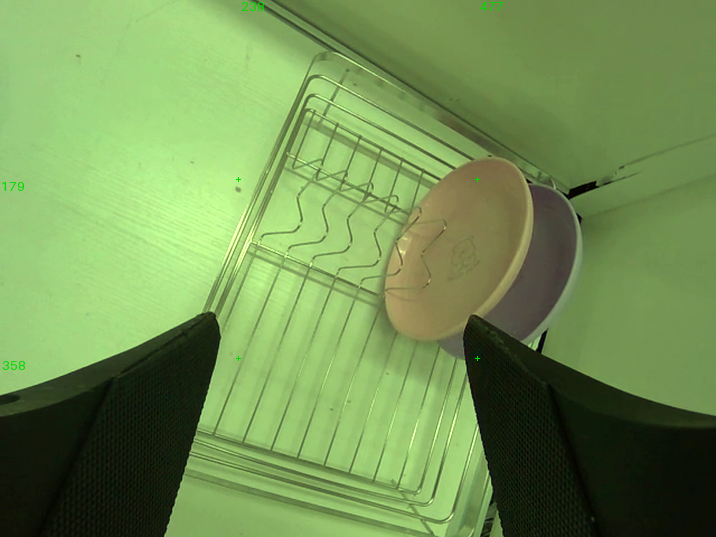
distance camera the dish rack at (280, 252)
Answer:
Looks like 0.480 m.
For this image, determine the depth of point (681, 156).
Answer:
Looks like 0.511 m.
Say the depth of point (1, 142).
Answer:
I'd estimate 0.416 m.
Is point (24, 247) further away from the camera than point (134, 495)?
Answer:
Yep.
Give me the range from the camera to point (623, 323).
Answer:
0.551 m.
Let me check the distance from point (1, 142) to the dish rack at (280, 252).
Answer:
Best guess: 0.284 m.
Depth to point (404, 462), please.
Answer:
Its depth is about 0.514 m.
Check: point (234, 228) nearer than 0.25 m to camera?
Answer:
Nope.
